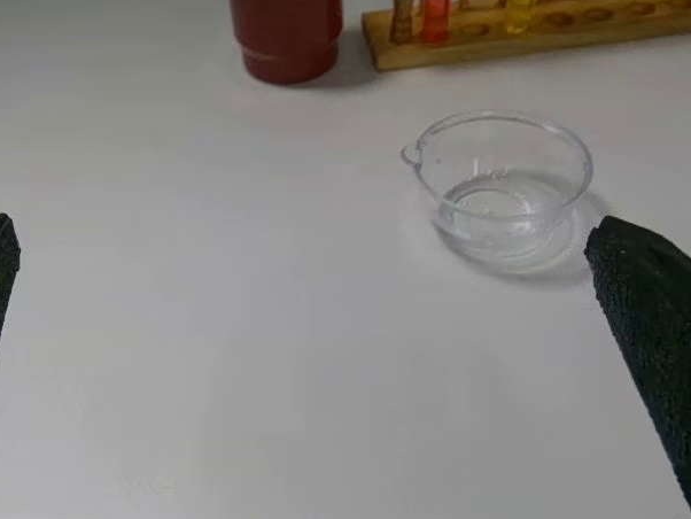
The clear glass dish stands 18 mm high.
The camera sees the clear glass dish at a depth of 417 mm.
